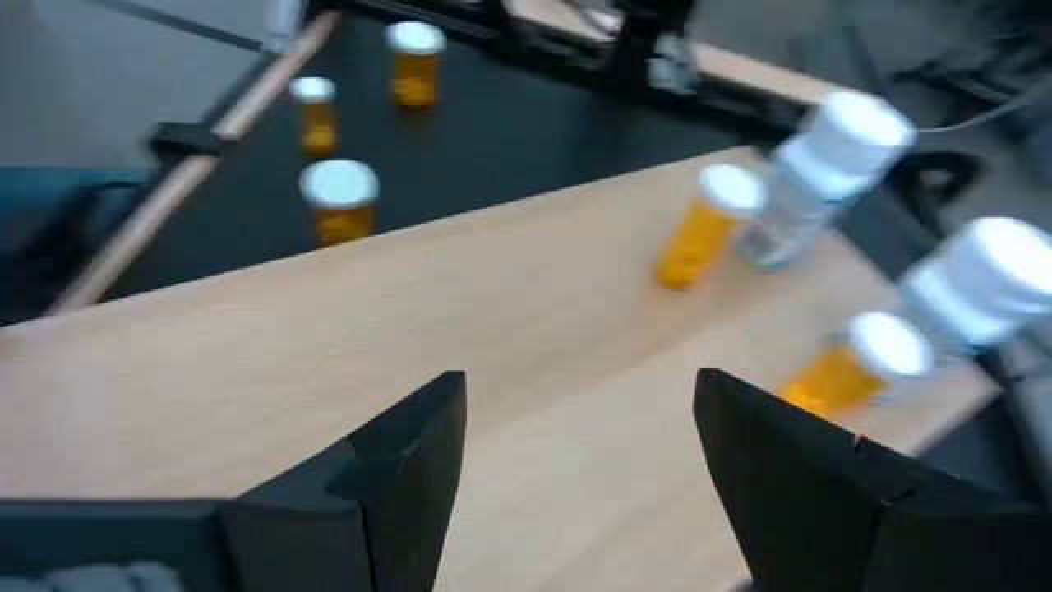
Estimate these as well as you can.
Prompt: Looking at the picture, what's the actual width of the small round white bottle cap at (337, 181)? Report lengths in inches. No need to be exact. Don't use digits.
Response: two inches

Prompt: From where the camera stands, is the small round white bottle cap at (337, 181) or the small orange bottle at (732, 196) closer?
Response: the small orange bottle

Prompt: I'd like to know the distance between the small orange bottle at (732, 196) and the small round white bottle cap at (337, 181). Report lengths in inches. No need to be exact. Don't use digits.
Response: eleven inches

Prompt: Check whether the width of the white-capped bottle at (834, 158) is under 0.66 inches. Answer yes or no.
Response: no

